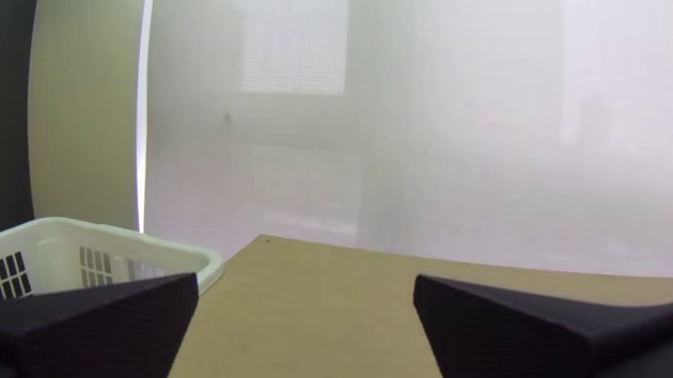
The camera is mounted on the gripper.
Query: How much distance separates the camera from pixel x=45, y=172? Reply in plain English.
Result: Somewhere near 88.7 centimetres.
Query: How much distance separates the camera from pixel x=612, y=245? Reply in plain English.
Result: Roughly 60.8 centimetres from the viewpoint.
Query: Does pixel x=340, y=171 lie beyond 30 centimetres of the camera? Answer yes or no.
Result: yes
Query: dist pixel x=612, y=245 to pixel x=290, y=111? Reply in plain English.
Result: Around 72.4 centimetres, point to point.
